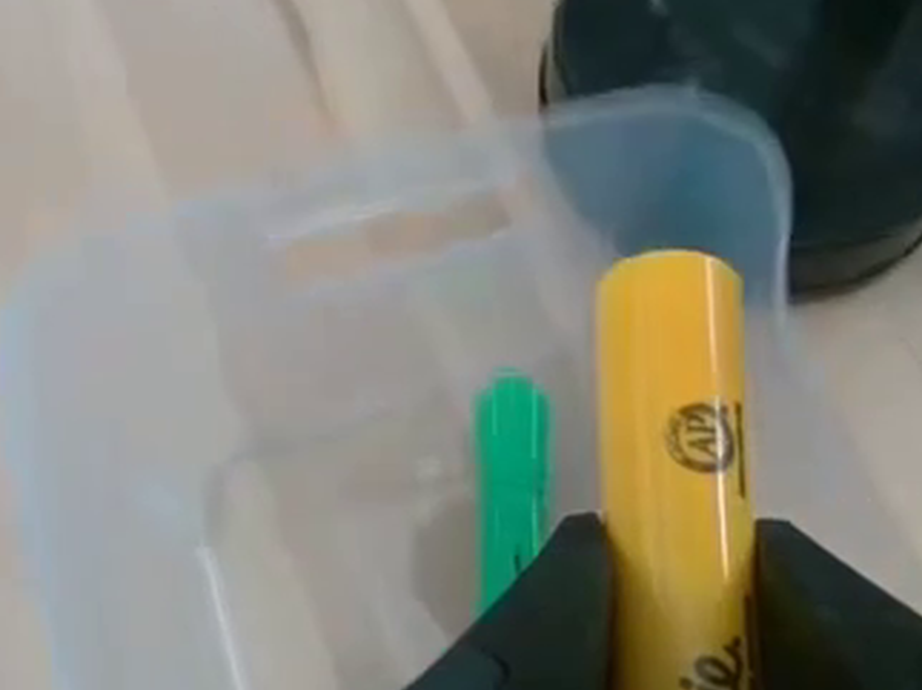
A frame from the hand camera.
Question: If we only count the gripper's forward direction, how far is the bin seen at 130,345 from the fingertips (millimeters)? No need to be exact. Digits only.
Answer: 130

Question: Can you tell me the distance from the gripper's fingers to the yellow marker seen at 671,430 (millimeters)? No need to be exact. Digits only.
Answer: 22

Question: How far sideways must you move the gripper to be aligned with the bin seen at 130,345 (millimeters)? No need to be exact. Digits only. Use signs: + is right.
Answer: -124

